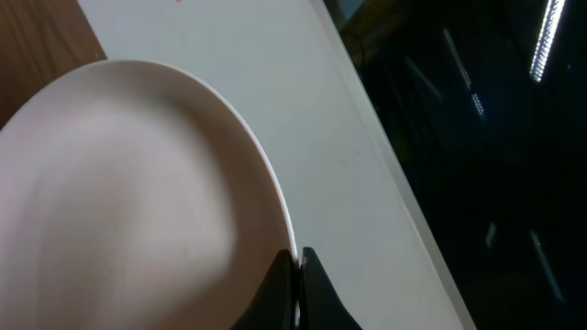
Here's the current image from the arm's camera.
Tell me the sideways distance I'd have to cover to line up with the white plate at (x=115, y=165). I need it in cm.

left by 8.6

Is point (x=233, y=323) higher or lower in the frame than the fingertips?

lower

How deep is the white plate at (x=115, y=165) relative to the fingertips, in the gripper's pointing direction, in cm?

5.8

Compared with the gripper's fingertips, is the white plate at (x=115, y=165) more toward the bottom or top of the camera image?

top

